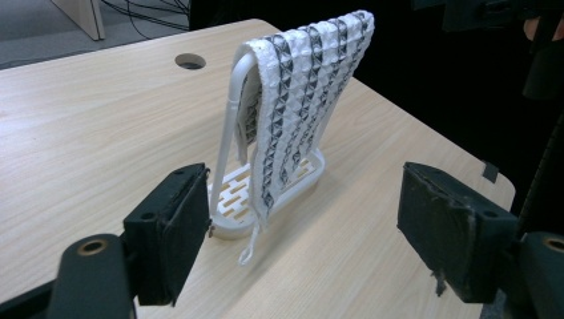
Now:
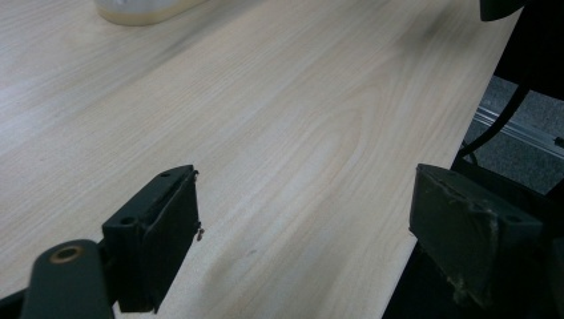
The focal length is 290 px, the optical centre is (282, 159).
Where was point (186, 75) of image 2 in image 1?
[267, 303]
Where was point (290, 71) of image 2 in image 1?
[339, 305]
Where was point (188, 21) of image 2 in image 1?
[264, 237]
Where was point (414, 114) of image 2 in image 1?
out of view
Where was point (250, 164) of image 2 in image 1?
out of view
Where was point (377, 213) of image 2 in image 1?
out of view
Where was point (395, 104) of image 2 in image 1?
out of view
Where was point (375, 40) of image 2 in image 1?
[397, 272]
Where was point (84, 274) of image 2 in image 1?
on the gripper
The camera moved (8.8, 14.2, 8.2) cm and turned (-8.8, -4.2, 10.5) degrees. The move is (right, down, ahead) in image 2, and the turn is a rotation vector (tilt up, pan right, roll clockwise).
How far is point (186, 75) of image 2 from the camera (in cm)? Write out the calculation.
Same point in image 1: (267, 303)
Lens distortion: small
With the camera's turn undone = (267, 303) rotated by (8.8, 4.2, -10.5) degrees = (309, 250)
Shift in y = 250 - 75 = 175 px
Pixels from centre = 250 - 159 = 91 px
Depth = (focal length * move down - pixels from centre * move ahead) / shift = (290 * 14.2 - 91 * 8.2) / 175 = (4118 - 746.2) / 175 = 3371.8 / 175 = 19.3 cm
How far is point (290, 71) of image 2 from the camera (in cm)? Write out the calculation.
Same point in image 1: (339, 305)
Lens distortion: small
With the camera's turn undone = (339, 305) rotated by (8.8, 4.2, -10.5) degrees = (378, 241)
Shift in y = 241 - 71 = 170 px
Pixels from centre = 241 - 159 = 82 px
Depth = (focal length * move down - pixels from centre * move ahead) / shift = (290 * 14.2 - 82 * 8.2) / 170 = (4118 - 672.4) / 170 = 3445.6 / 170 = 20.3 cm
